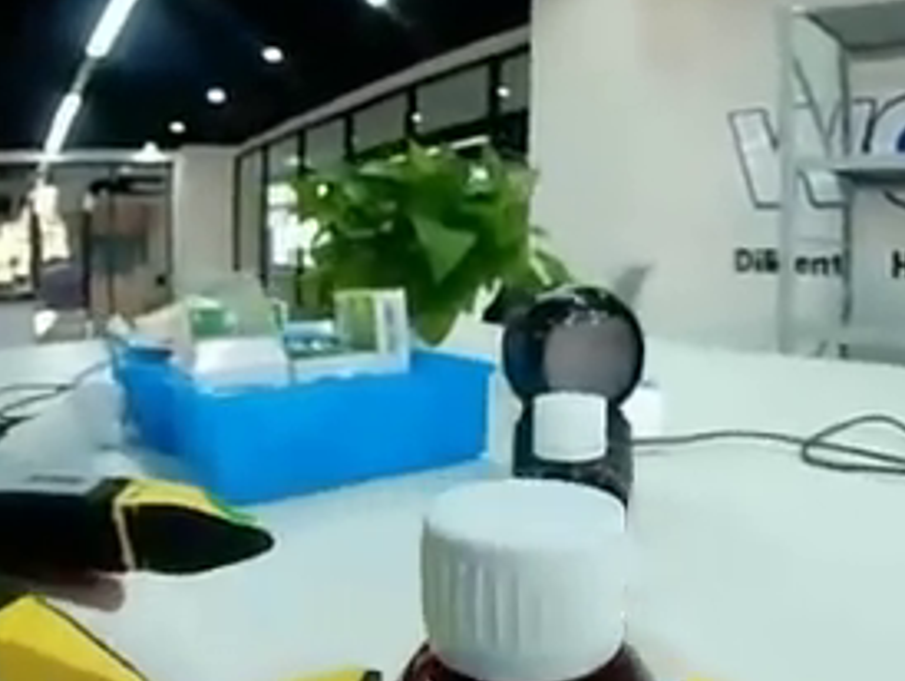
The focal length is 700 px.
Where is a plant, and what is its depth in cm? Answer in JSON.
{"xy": [431, 219], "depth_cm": 76.8}
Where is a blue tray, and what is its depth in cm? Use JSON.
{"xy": [252, 444], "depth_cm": 42.0}
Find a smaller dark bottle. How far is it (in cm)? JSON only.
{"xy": [569, 434], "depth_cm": 26.5}
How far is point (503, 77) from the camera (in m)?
4.43
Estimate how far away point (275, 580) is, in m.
0.32
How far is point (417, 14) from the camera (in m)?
4.26
